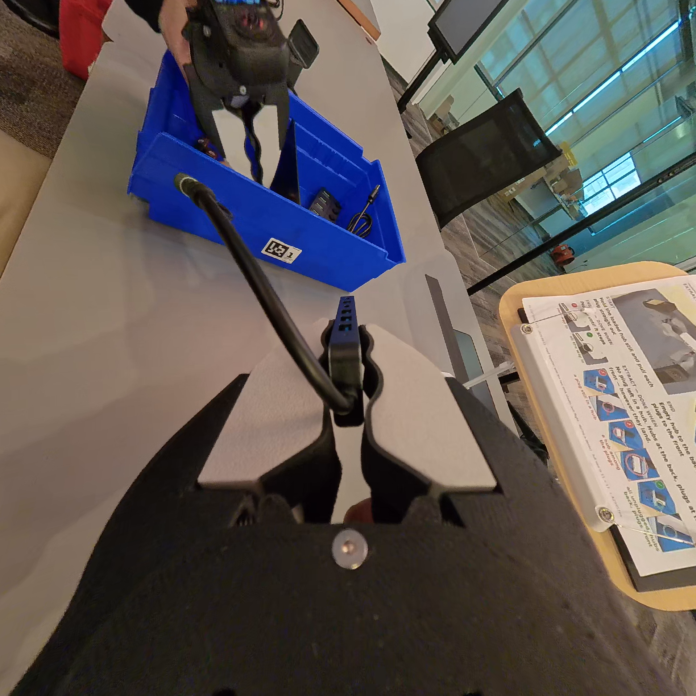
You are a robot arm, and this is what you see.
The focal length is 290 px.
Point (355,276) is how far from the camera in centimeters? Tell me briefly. Point (355,276) sits about 41.0 centimetres away.
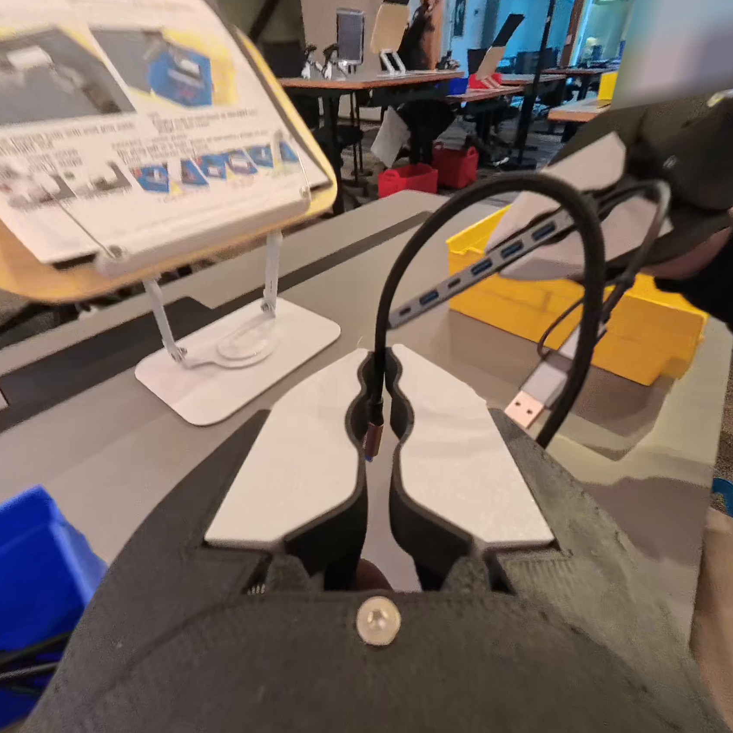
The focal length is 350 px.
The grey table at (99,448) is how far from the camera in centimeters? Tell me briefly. The grey table at (99,448) sits about 35.9 centimetres away.
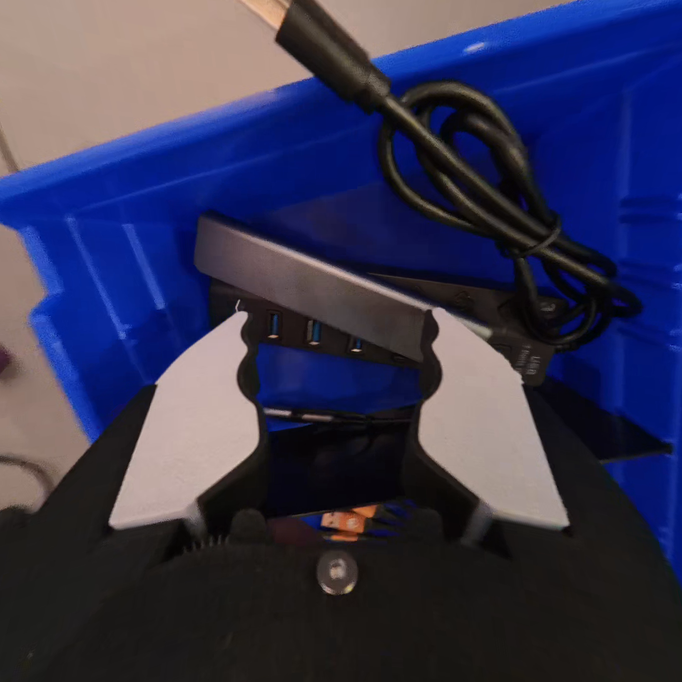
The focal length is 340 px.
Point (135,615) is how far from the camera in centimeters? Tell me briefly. Point (135,615) sits about 4.5 centimetres away.
